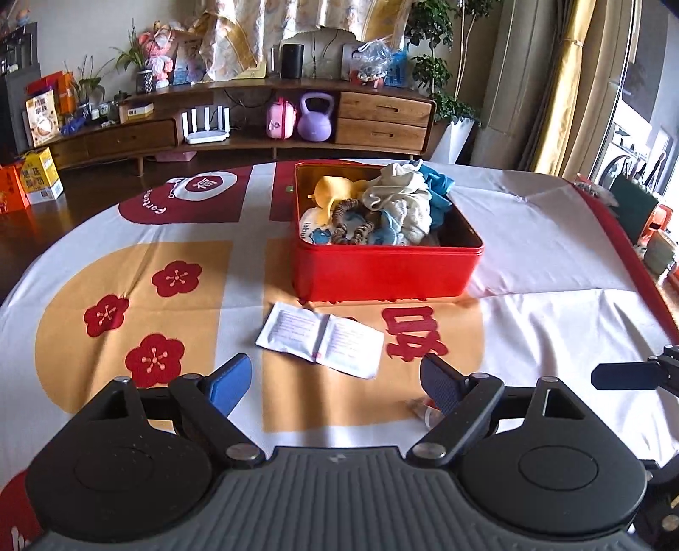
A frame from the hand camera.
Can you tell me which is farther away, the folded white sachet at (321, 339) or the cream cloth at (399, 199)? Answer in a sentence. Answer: Of the two, the folded white sachet at (321, 339) and the cream cloth at (399, 199), the farther is the cream cloth.
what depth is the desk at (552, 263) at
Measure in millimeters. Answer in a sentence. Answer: The z-distance from the camera to the desk at (552, 263) is 392 millimetres.
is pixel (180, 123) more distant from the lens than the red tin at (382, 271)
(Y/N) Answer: Y
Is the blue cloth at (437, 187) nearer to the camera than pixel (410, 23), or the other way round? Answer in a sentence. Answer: The nearer to the camera, of pixel (410, 23) and the blue cloth at (437, 187), is the blue cloth at (437, 187).
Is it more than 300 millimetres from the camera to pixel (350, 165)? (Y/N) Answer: Y
